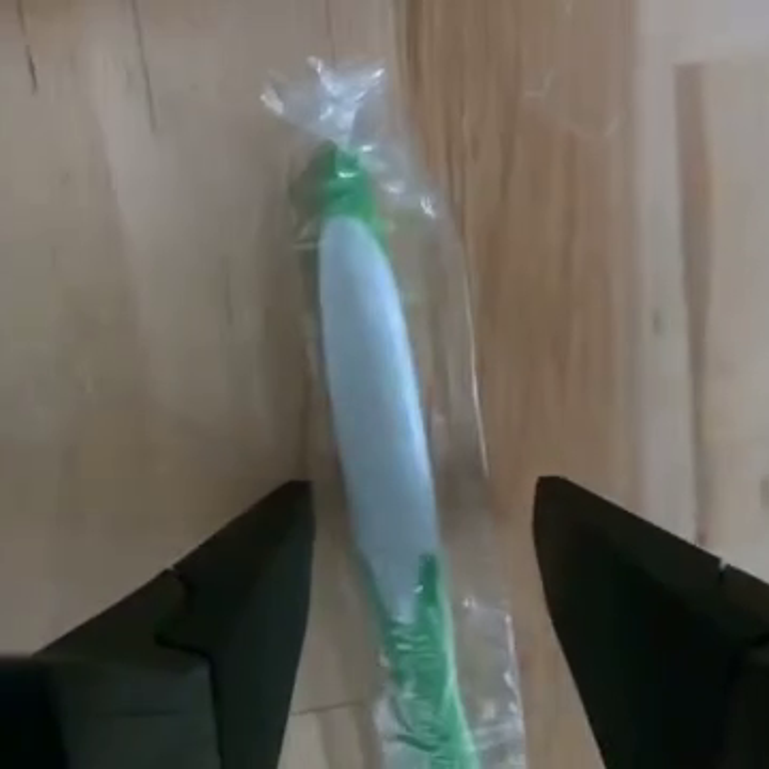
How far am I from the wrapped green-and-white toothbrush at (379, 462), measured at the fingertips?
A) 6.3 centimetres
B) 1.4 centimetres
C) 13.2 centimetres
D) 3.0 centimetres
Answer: B) 1.4 centimetres
